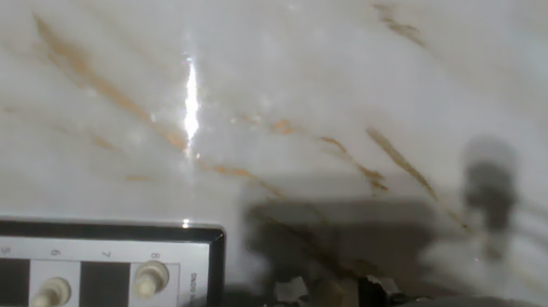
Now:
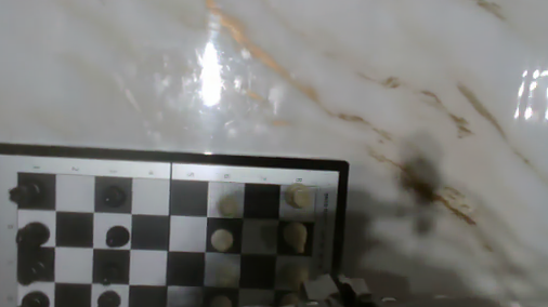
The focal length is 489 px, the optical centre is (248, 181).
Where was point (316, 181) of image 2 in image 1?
[179, 256]
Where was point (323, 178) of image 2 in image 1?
[188, 253]
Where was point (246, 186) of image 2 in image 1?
[82, 265]
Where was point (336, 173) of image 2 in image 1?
[206, 246]
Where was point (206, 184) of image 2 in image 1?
[27, 263]
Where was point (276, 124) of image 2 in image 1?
[132, 180]
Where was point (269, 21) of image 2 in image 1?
[119, 48]
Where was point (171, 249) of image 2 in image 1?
out of view
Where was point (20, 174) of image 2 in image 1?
out of view
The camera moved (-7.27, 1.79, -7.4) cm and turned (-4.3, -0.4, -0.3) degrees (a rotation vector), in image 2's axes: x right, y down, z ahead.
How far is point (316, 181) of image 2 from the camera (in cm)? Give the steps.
In image 1: (179, 256)
Lens distortion: small
With the camera's turn undone = (179, 256) rotated by (4.3, 0.4, 0.3) degrees = (183, 218)
Disparity in x = 183 - 316 = -133 px
Pixels from centre = 183 - 248 = -65 px
Depth = (focal length * move right - pixels from centre * move ahead) / disparity = (489 * (-7.27) - (-65) * (-7.4)) / (-133) = (-3555.03 - 481) / (-133) = -4036.03 / (-133) = 30.3 cm
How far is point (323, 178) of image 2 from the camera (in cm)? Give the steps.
In image 1: (188, 253)
Lens distortion: small
With the camera's turn undone = (188, 253) rotated by (4.3, 0.4, 0.3) degrees = (192, 215)
Disparity in x = 192 - 323 = -131 px
Pixels from centre = 192 - 248 = -56 px
Depth = (focal length * move right - pixels from centre * move ahead) / disparity = (489 * (-7.27) - (-56) * (-7.4)) / (-131) = (-3555.03 - 414.4) / (-131) = -3969.43 / (-131) = 30.3 cm
